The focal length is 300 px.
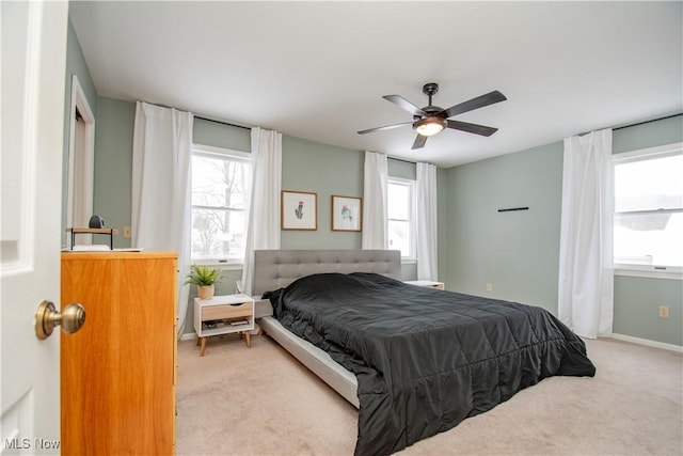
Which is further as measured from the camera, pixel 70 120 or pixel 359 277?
pixel 359 277

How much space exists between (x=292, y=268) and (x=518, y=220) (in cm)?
364

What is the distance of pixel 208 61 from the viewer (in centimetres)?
256

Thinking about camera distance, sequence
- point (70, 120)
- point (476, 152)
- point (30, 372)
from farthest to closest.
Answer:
point (476, 152)
point (70, 120)
point (30, 372)

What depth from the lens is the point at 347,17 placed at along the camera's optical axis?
6.72ft

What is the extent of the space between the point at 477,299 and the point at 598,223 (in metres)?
2.18

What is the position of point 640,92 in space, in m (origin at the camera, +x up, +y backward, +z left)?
(1.33, -2.99, -2.95)

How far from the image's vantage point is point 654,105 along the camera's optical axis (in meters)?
3.25

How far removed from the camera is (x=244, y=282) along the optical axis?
12.6 ft

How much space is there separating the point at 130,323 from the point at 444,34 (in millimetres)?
2618

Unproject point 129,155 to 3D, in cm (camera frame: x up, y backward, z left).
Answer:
(80, -334, 233)

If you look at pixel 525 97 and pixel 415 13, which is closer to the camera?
pixel 415 13

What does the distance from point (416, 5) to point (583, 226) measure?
369 cm

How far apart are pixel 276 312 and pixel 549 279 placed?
3.93 meters

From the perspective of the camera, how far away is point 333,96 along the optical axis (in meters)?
3.16

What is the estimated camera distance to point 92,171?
9.86 ft

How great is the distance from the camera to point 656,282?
359 cm

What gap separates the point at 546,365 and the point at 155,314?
297cm

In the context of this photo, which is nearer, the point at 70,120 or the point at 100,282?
the point at 100,282

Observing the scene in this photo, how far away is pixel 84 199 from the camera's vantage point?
287 centimetres

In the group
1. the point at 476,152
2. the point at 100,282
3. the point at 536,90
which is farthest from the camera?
the point at 476,152

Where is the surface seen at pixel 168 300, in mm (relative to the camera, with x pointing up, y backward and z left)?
(-334, -1398, 798)

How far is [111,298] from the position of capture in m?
1.26
